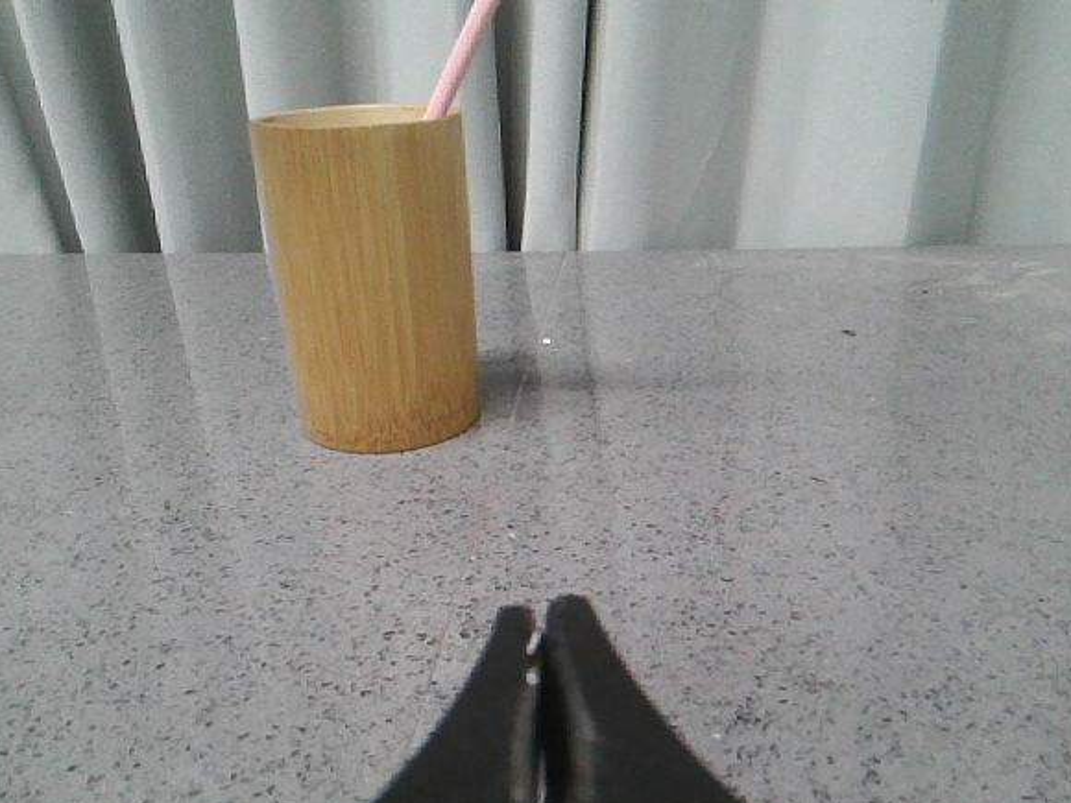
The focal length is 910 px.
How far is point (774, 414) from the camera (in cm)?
39.6
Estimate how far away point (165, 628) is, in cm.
27.0
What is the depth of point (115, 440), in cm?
39.4
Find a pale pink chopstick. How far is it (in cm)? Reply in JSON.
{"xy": [469, 41], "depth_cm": 32.3}
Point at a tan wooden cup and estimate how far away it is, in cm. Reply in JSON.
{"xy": [364, 194], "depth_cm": 32.7}
